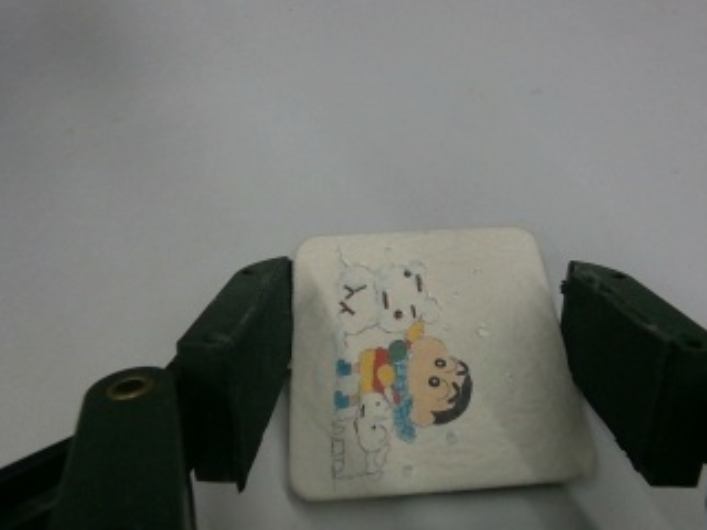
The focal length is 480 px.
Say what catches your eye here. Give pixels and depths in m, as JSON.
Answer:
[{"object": "small white square card", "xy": [438, 365], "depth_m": 0.097}]

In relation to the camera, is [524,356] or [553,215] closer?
[524,356]

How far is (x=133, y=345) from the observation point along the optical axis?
111 mm

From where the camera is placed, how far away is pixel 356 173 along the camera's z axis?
13.1 cm

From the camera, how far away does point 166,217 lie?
0.419ft

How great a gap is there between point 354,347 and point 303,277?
0.021 meters

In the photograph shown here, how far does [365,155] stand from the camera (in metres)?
0.134

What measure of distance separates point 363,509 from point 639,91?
141 millimetres

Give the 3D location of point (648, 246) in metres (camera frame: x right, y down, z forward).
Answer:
(0.073, -0.005, 0.114)

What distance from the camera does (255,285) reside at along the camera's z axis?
8.3 cm

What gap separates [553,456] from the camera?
8.7 cm

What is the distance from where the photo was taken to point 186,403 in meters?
0.067

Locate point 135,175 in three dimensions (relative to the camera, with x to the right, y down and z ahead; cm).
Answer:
(-6.0, -2.5, 13.6)

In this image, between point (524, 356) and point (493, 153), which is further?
point (493, 153)

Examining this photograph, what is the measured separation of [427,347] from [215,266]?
0.056m

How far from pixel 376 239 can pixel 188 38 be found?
107mm

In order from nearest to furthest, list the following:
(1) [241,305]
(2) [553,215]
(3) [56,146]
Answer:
(1) [241,305], (2) [553,215], (3) [56,146]

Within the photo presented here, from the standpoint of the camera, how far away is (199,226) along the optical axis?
0.126 m
